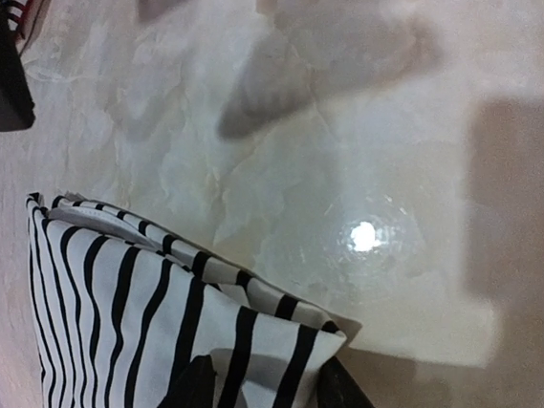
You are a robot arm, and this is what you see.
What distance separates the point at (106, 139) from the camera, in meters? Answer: roughly 0.157 meters
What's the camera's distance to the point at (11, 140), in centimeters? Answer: roughly 25.5 centimeters
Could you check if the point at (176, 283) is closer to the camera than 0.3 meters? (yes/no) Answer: yes
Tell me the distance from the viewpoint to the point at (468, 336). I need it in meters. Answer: roughly 0.075 meters
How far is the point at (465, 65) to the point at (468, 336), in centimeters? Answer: roughly 7.7 centimeters
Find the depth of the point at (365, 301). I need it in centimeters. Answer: roughly 9.1 centimeters
